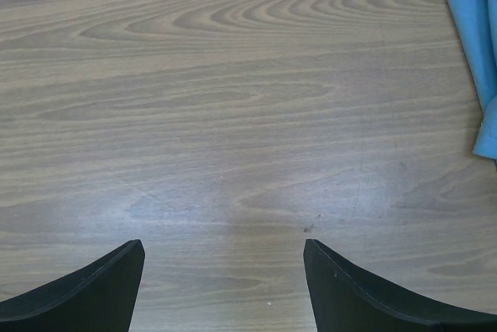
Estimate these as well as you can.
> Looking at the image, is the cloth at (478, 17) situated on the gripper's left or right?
right
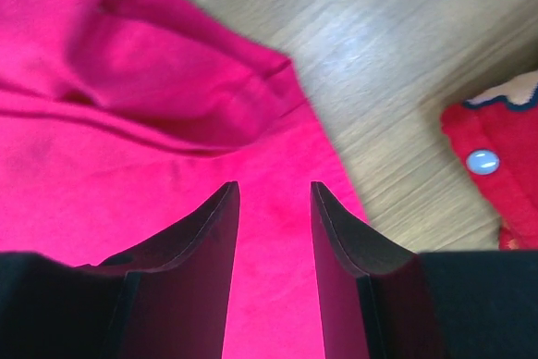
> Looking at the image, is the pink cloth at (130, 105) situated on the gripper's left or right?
left
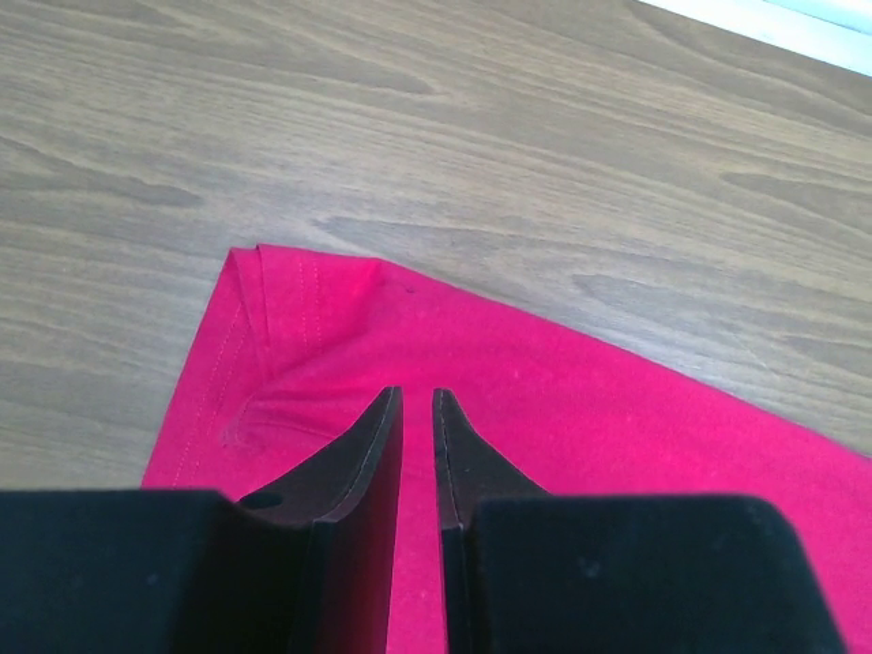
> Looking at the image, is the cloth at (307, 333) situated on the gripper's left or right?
left
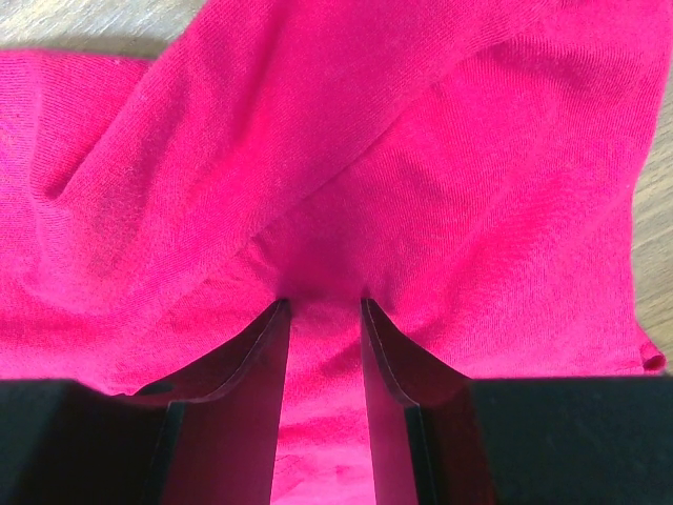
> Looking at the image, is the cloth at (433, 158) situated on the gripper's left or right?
right
